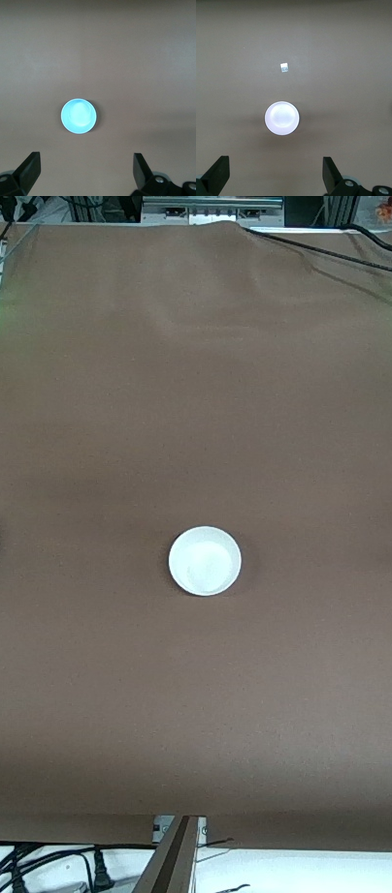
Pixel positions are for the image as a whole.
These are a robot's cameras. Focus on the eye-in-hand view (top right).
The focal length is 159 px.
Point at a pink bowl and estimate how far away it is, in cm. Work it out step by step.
Location: (282, 118)
Opposite edges: (264, 118), (299, 118)
Span in pixels = 299 - 264 = 35 px
True span ~ 12.4 cm
Depth = focal length * true span / span in pixels = 159 * 12.4 / 35 = 56.3 cm
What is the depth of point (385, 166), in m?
0.610
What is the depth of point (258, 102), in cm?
59.0
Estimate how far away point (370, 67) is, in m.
0.574
